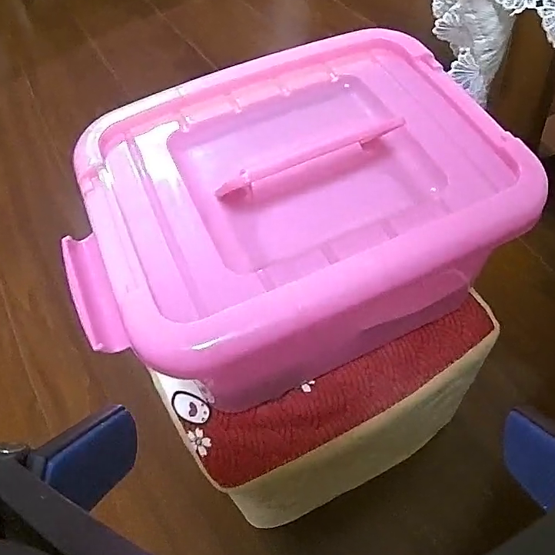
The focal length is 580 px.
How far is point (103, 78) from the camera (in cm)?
91.2
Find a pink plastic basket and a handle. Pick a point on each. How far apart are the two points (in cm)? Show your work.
Pink plastic basket: pixel (288, 211), depth: about 30.4 cm
Handle: pixel (373, 131), depth: about 32.2 cm
Offset in the image plane: about 6.8 cm
Depth offset = 32.2 - 30.4 = 1.8 cm
Straight-line distance = sqrt(offset in the image plane^2 + depth offset^2) = sqrt(6.8^2 + 1.8^2) = 7.0 cm
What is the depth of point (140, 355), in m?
0.251
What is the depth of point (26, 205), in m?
0.756
